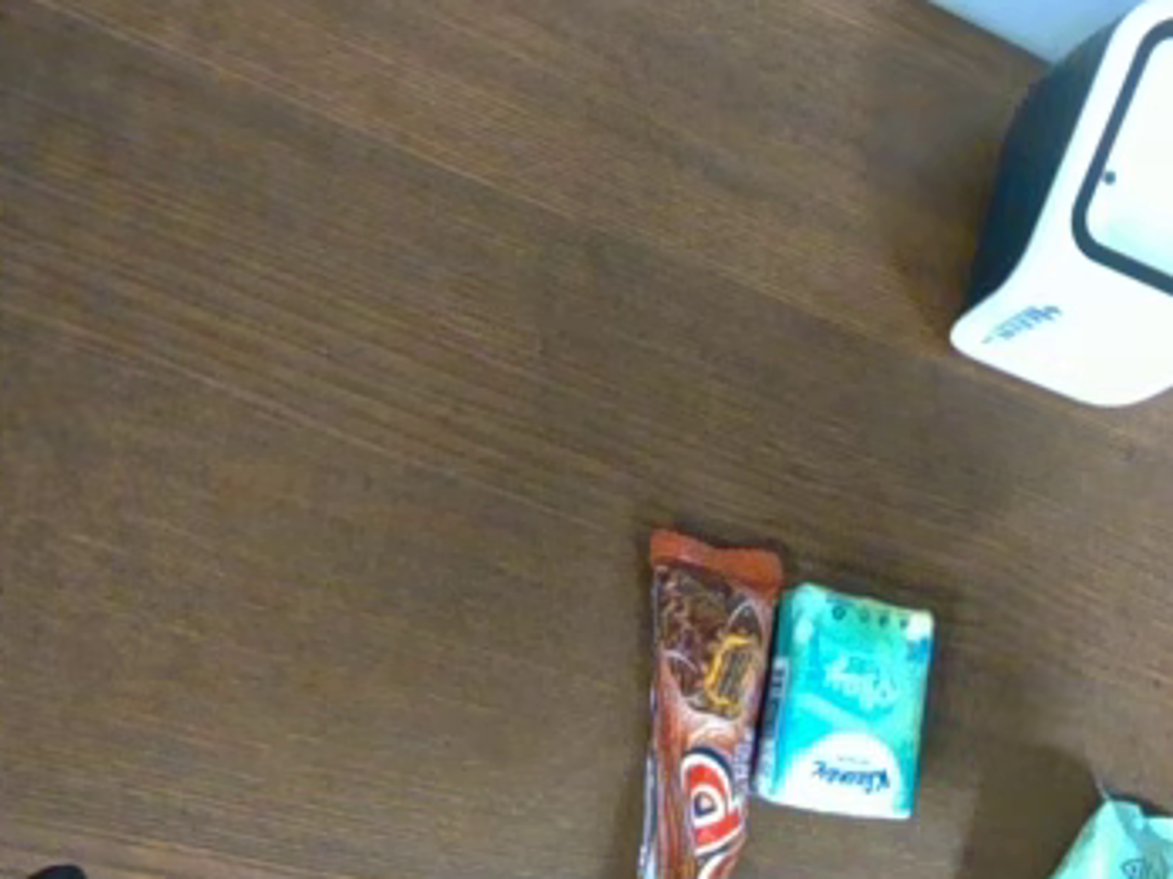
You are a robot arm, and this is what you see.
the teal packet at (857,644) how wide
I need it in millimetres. roughly 56 mm
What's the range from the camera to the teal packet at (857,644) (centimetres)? roughly 38.1 cm
